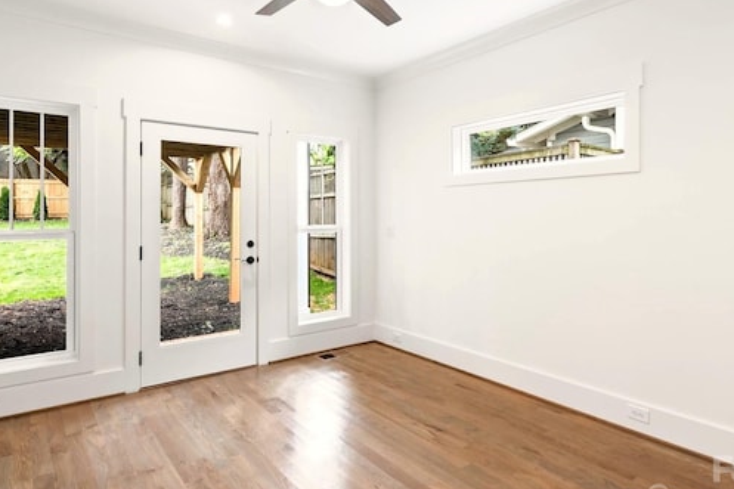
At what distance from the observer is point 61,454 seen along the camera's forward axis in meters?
2.84

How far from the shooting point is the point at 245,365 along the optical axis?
14.2 feet

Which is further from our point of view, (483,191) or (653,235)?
(483,191)

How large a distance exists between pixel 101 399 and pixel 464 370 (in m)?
2.88

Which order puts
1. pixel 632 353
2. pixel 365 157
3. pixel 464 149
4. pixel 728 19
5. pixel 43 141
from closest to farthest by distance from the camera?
pixel 728 19 → pixel 632 353 → pixel 43 141 → pixel 464 149 → pixel 365 157

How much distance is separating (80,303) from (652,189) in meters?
4.05

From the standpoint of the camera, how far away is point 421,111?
4531mm

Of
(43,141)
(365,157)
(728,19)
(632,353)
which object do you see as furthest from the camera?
(365,157)

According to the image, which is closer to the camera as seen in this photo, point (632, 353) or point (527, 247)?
point (632, 353)

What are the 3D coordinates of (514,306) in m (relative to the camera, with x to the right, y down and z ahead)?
(1.19, 0.49, 3.71)

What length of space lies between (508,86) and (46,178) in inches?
141

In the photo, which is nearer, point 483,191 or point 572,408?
point 572,408

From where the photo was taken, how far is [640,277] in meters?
2.91

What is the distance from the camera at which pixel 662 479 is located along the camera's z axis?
7.87 feet

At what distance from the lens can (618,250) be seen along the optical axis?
3.02m

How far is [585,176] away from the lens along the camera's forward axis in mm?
3170

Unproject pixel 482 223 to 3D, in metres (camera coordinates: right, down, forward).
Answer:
(0.99, -0.18, 3.96)

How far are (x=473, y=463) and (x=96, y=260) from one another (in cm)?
302

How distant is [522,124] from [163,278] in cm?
319

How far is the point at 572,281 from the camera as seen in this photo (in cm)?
329

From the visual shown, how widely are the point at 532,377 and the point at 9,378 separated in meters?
3.71

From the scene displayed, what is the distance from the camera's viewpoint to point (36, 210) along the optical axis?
352 centimetres

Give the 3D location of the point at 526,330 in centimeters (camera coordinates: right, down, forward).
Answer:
(125, 67, 363)
